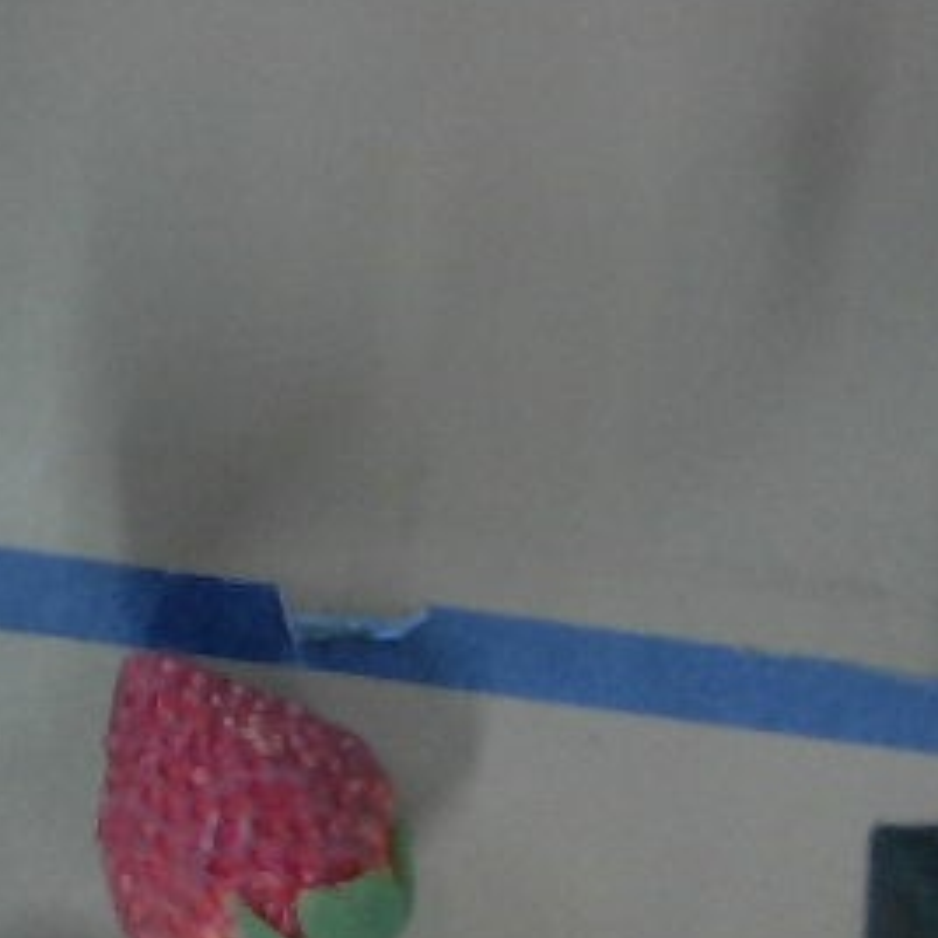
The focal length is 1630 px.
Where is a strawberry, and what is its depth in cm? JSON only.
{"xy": [246, 831], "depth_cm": 15.7}
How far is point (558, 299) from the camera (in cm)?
17.0
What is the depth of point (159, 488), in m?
0.175
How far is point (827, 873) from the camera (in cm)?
18.6
